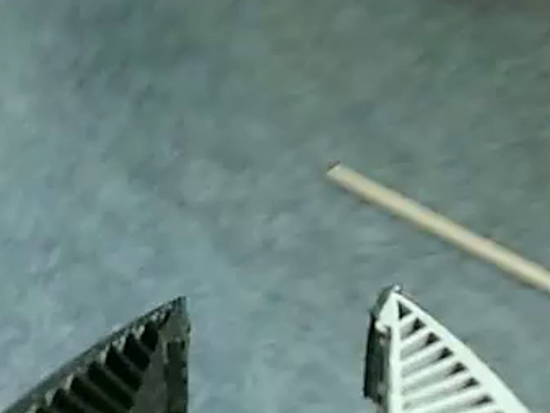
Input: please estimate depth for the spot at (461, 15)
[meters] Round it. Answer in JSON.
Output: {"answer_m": 0.35}
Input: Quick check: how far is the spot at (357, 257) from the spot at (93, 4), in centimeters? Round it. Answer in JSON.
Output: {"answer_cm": 19}
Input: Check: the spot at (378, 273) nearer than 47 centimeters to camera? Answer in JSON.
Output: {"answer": true}
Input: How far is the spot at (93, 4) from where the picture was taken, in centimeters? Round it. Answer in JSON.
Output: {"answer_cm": 37}
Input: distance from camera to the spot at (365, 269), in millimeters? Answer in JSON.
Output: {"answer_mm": 310}
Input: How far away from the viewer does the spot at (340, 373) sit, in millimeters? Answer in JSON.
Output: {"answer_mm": 295}
